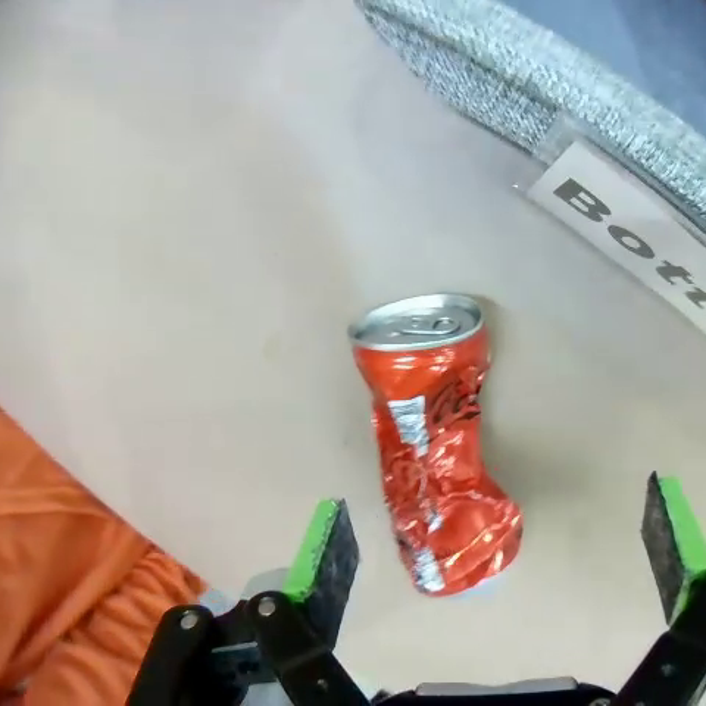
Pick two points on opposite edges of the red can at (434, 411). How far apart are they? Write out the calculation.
Real size ≈ 12.7 cm
Edge pixels: (411, 299), (472, 586)
Size in pixels = √((472 - 411)² + (586 - 299)²) = 293 px
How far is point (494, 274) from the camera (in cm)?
21.6
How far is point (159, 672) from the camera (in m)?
0.08
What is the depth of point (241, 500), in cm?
29.5
